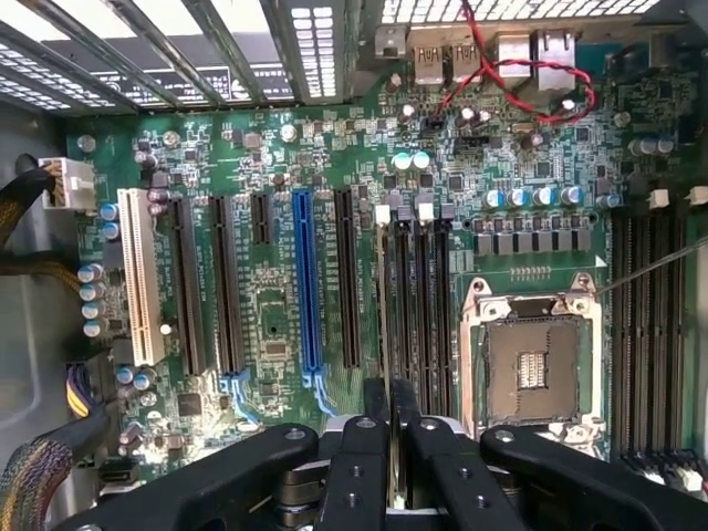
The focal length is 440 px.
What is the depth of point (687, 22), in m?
0.189
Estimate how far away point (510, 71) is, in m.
0.192
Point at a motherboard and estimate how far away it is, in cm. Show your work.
Pixel: (281, 257)
Edge pixels: (86, 282), (615, 257)
Size in pixels = √((615 − 86)² + (282 − 257)²) = 530 px
Actual size ≈ 27.5 cm
Depth = focal length × actual size ÷ size in pixels = 440 × 27.5 ÷ 530 = 22.8 cm
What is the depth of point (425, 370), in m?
0.229
